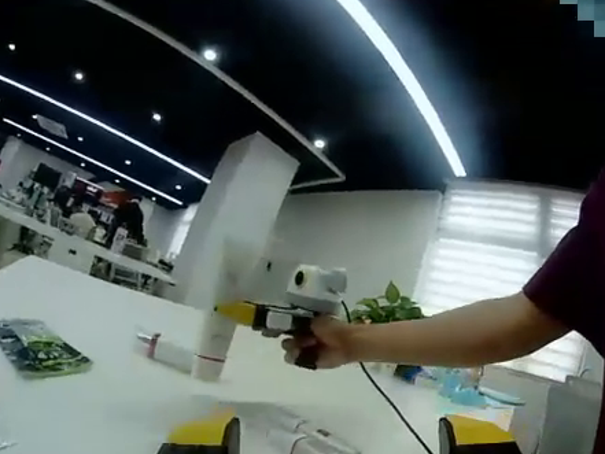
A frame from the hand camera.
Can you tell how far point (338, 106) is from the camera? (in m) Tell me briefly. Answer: Along the camera's viewing axis, point (338, 106) is 2.686 m out.
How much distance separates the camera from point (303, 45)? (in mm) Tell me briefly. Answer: Along the camera's viewing axis, point (303, 45) is 2098 mm out.
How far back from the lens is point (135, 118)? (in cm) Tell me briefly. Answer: Seen from the camera, point (135, 118) lies at a depth of 383.7 cm.
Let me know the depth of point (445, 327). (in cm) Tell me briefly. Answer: The camera sees point (445, 327) at a depth of 32.3 cm.
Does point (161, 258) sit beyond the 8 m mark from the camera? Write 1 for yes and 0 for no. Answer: 0
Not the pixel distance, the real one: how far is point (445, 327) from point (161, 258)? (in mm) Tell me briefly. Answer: From point (445, 327) to point (161, 258) it is 5090 mm.
